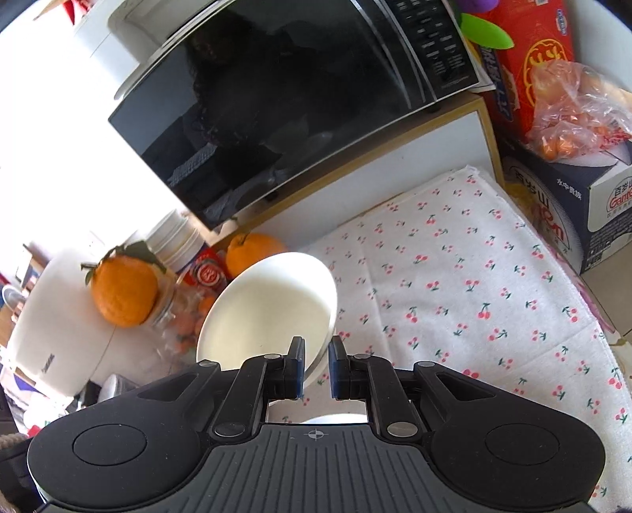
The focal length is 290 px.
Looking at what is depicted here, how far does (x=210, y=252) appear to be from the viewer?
1.488ft

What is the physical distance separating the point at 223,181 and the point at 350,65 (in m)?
0.22

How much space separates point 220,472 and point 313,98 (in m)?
0.36

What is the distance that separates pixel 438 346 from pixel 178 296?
1.078 feet

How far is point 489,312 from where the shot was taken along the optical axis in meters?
0.24

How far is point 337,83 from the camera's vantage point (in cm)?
29.6

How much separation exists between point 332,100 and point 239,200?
0.18 metres

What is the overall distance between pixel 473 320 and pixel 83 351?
19.43 inches

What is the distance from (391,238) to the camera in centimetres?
37.8

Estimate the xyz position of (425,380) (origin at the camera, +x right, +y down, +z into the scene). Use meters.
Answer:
(0.031, 0.032, 0.078)

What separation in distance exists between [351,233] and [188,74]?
31.5 cm

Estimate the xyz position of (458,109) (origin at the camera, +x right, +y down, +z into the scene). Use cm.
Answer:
(20.6, -23.8, 34.8)

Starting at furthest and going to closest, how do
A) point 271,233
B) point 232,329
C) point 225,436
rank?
point 271,233
point 232,329
point 225,436

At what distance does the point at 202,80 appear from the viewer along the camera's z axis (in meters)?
0.28

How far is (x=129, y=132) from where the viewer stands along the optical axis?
0.982 ft

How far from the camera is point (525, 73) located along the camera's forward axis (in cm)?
33.5

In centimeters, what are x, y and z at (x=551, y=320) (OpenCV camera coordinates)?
(20.3, 4.1, 19.4)

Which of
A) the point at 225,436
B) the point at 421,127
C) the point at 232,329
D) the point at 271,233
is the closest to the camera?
the point at 225,436

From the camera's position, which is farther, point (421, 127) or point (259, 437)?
point (421, 127)

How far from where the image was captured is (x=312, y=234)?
0.48 metres

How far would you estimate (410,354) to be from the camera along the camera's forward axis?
26.3 cm

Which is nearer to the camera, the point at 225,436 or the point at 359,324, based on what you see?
the point at 225,436
